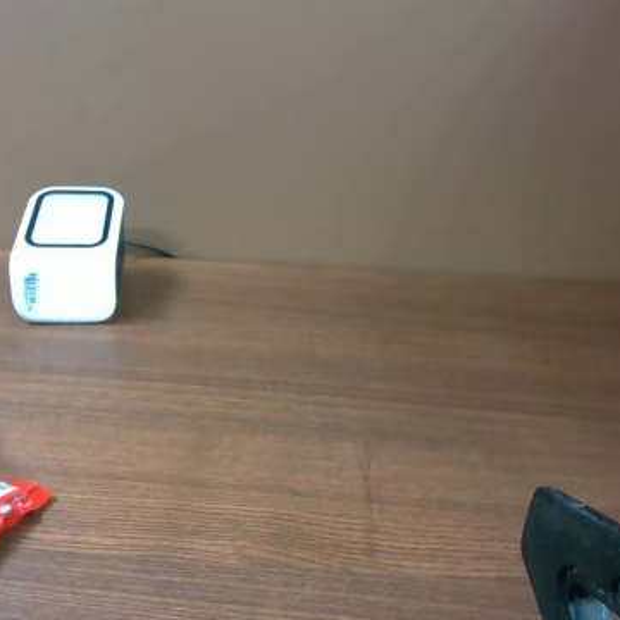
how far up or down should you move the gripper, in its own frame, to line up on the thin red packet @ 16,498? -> 0.150 metres down
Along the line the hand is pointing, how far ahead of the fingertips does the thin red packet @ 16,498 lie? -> About 0.161 metres
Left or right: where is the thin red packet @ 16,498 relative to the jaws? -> Left
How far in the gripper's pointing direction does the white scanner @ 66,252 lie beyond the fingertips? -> About 0.380 metres
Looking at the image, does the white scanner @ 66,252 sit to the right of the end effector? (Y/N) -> N
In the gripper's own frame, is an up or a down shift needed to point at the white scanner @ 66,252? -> Down
